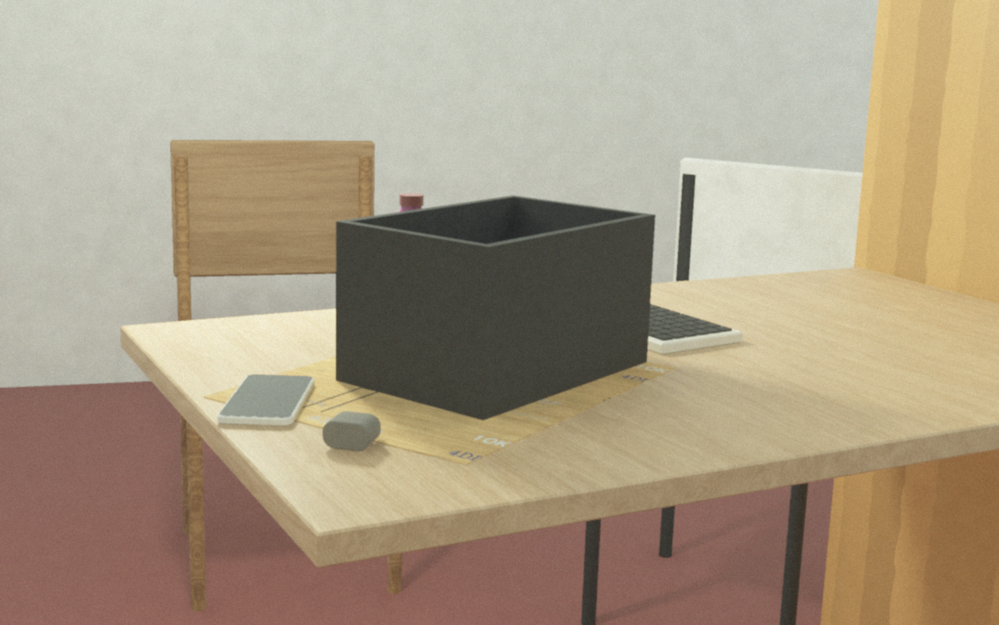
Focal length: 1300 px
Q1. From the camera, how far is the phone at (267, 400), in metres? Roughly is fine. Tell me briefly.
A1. The camera is separated from the phone at (267, 400) by 1.3 meters.

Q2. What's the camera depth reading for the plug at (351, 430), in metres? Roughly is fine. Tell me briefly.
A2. The plug at (351, 430) sits 1.2 meters from the camera.

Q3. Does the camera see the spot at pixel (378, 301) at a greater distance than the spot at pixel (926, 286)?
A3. No.

